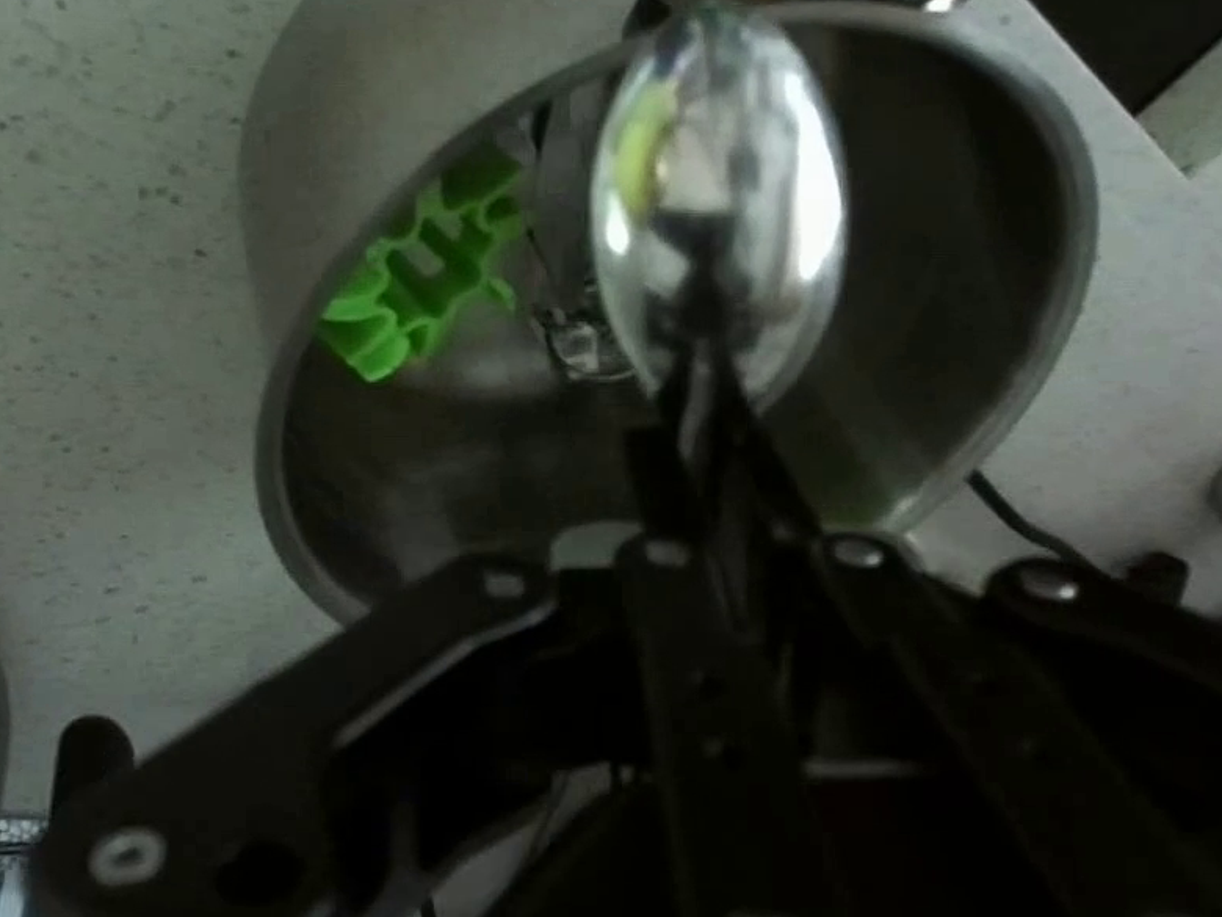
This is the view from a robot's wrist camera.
[INFO] the silver spoon at (718, 206) grasp width: 0.034 m
[INFO] the silver spoon at (718, 206) len: 0.048 m
[INFO] camera depth of the silver spoon at (718, 206): 0.152 m
